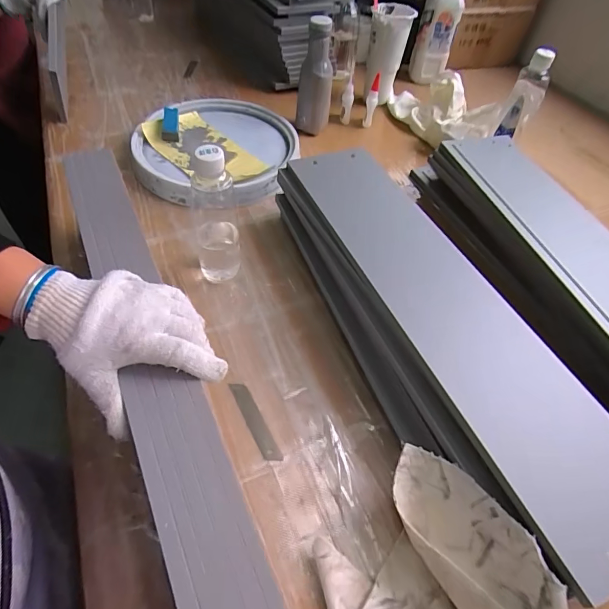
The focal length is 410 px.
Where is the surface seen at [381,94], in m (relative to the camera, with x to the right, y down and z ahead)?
(0.174, -0.477, 0.922)

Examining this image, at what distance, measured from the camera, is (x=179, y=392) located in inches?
13.21

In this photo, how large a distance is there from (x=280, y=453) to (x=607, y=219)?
729 millimetres

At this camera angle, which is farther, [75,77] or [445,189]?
[75,77]

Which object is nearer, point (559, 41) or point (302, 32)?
point (302, 32)

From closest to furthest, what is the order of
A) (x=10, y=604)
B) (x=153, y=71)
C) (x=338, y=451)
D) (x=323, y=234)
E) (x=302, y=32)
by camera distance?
(x=10, y=604), (x=338, y=451), (x=323, y=234), (x=302, y=32), (x=153, y=71)

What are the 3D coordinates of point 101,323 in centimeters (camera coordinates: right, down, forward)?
(-16.1, 1.5, 31.9)

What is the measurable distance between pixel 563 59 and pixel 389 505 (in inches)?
44.76

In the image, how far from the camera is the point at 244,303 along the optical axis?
1.836 feet

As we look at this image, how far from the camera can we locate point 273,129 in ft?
2.68

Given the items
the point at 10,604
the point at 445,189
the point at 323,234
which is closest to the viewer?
the point at 10,604

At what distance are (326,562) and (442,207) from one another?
621mm

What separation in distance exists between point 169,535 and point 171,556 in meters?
0.01

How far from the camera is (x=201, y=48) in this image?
4.204 feet

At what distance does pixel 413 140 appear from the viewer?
0.86 metres

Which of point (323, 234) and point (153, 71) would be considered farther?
point (153, 71)

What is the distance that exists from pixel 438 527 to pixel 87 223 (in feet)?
1.53

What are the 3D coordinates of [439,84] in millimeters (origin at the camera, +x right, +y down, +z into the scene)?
(280, -459, 850)

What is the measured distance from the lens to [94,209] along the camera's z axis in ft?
1.49

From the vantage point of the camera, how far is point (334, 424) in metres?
0.47

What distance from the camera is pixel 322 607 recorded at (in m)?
0.36

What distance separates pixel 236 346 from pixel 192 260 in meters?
0.17

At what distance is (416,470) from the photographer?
389 millimetres
